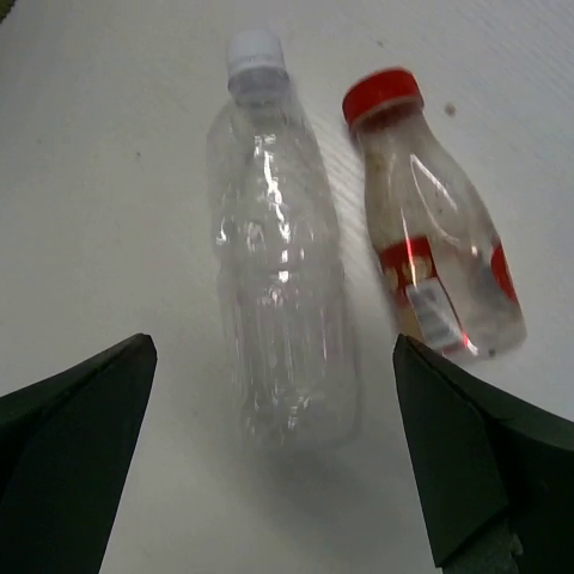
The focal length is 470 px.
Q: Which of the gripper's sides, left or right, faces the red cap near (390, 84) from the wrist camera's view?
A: right
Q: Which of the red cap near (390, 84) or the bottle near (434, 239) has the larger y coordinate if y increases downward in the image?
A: the bottle
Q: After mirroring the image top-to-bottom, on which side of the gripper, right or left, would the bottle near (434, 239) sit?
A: right
